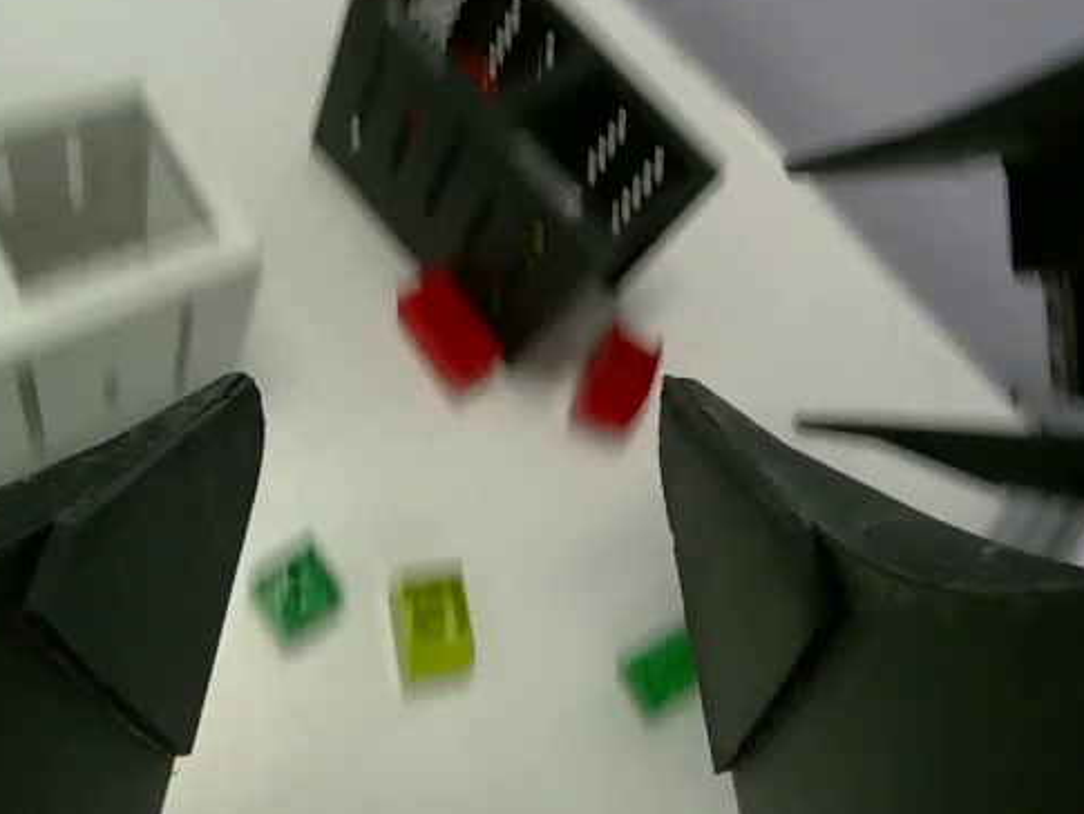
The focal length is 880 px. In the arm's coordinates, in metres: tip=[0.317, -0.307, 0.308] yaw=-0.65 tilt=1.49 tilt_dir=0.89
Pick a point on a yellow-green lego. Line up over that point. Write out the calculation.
Yellow-green lego: at (434, 620)
Spot straight below the gripper: (236, 690)
Offset right in the picture ≈ 0.082 m
Offset up in the picture ≈ 0.033 m
Picture right, in the arm's axes = (cos(yaw), sin(yaw)) = (cos(-0.65), sin(-0.65)) = (0.796, -0.605)
Picture up, in the arm's axes = (-sin(yaw), cos(yaw)) = (0.605, 0.796)
Move = offset right · picture right + offset up · picture up = 0.082 · (0.796, -0.605) + 0.033 · (0.605, 0.796) = (0.085, -0.023) m
New position = tip + move = (0.317, -0.307) + (0.085, -0.023) = (0.402, -0.330) m
Distance to move = √(0.085² + (-0.023)²) = 0.088 m
Lined up before the move (within 0.02 m)? 0.088 ≥ 0.02, so no
